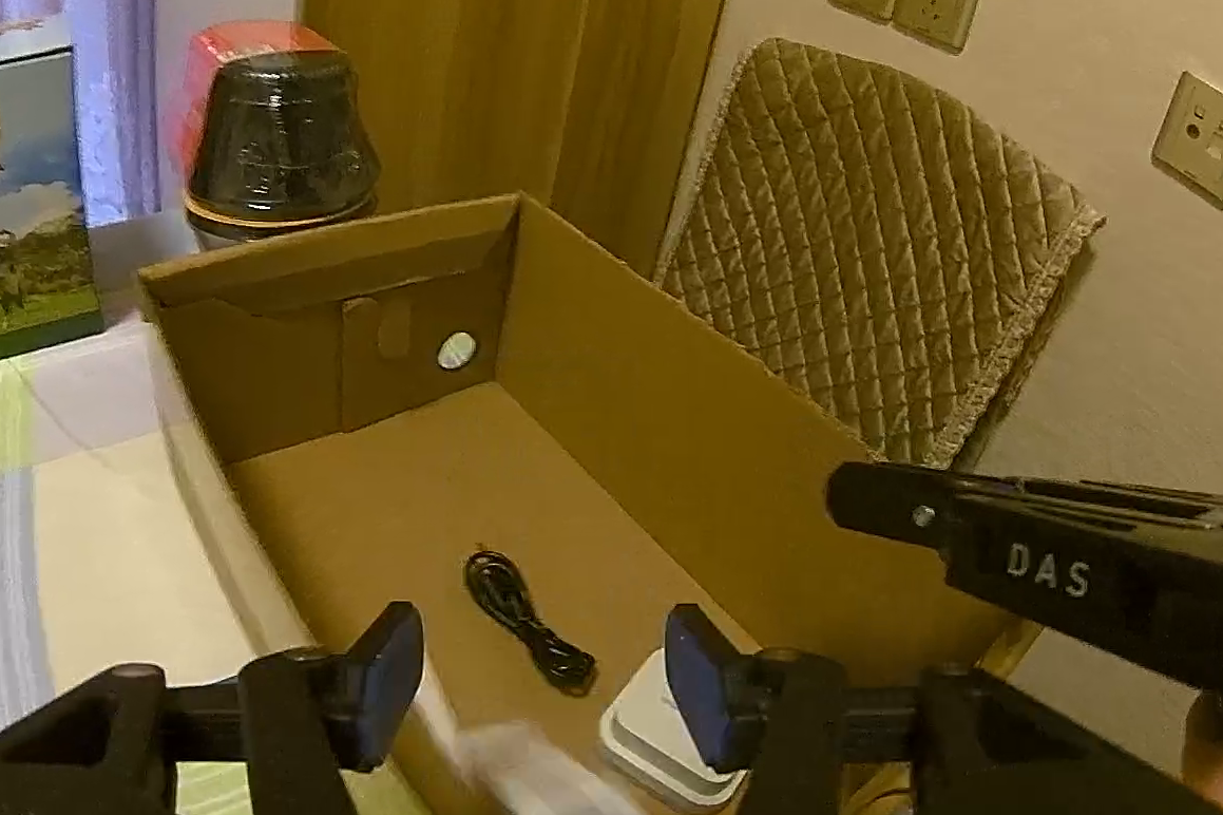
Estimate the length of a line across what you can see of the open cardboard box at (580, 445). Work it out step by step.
Actual size: about 19.5 cm
Opposite edges: (430, 654), (681, 306)
Apparent size = sqrt((681 - 430)^2 + (654 - 306)^2) = 429 px
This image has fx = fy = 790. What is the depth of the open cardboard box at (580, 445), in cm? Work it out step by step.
Depth = focal length * actual size / apparent size = 790 * 19.5 / 429 = 35.9 cm
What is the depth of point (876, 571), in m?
0.300
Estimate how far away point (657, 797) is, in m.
0.300
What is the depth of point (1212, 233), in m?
0.471
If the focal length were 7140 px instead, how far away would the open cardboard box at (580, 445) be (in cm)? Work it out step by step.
Depth = focal length * actual size / apparent size = 7140 * 19.5 / 429 = 324.5 cm
